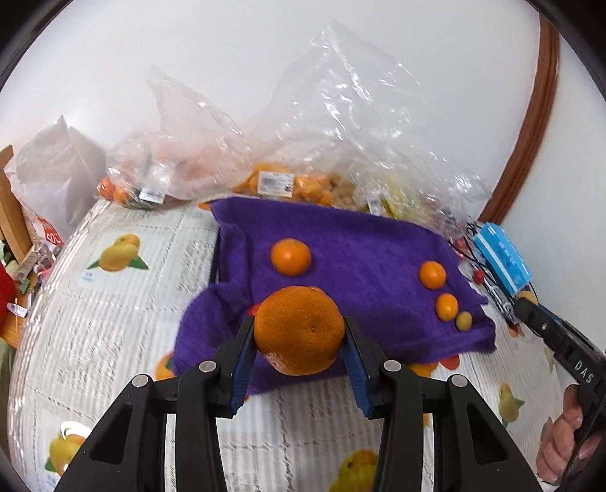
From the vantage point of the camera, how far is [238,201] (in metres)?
0.277

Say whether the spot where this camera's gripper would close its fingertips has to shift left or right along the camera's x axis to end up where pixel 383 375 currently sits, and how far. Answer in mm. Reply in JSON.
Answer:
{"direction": "right", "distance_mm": 29}

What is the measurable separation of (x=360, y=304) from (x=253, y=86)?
1.291 feet

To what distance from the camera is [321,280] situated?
26.0 centimetres

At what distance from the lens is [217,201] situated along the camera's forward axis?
263 mm

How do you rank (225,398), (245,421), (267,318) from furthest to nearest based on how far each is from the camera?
(245,421), (267,318), (225,398)

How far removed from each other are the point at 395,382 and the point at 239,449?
140mm

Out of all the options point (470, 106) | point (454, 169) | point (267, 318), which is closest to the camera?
point (267, 318)

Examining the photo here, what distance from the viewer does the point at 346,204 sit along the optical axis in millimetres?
350

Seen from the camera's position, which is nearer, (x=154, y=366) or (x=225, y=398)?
(x=225, y=398)

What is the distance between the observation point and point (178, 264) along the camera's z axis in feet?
0.763

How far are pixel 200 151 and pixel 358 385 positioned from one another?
27.3 cm

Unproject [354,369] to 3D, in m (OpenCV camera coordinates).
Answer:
(0.021, 0.041, 0.082)

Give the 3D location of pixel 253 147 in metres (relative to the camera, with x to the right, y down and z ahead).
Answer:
(-0.053, -0.132, 0.240)

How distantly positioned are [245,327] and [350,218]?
256mm

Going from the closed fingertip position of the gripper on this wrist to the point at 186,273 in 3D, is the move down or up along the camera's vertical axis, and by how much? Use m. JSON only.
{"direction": "up", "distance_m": 0.024}

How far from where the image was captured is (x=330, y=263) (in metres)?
0.282

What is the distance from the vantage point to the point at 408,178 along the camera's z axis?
300mm

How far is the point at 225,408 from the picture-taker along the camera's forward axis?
0.061 m

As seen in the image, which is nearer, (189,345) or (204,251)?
(189,345)

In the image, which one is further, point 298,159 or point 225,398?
point 298,159

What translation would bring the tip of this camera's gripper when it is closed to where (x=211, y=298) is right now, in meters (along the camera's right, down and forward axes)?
(-0.070, -0.006, 0.044)

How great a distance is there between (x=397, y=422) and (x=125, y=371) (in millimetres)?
203

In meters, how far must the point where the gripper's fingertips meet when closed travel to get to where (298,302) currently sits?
0.032

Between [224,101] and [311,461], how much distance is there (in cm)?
50.9

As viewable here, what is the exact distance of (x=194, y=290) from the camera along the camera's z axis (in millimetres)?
217

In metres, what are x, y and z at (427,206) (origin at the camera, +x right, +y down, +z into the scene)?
(0.207, -0.090, 0.328)
